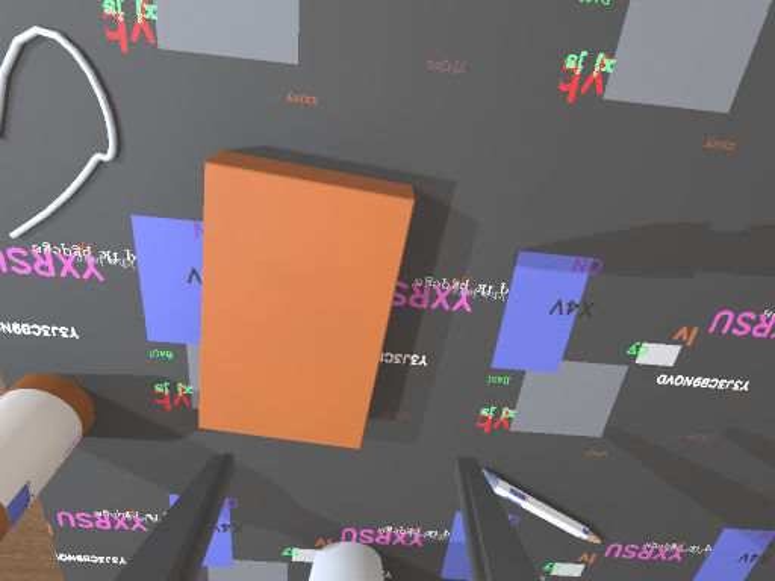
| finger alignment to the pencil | right 121mm, down 183mm |
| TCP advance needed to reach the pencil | 132mm |
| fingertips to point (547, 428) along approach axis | 141mm |
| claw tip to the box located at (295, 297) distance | 117mm |
